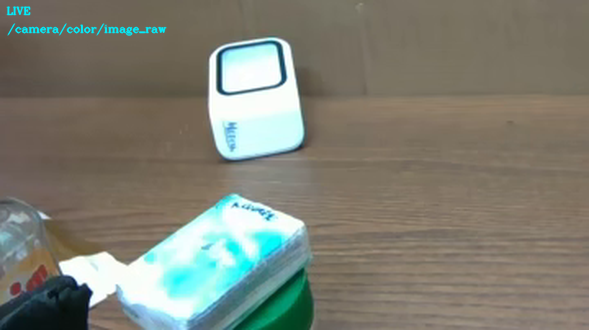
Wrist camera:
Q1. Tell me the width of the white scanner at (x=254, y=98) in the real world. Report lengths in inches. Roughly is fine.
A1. 3 in

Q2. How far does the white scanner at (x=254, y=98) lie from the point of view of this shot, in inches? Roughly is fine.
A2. 21 in

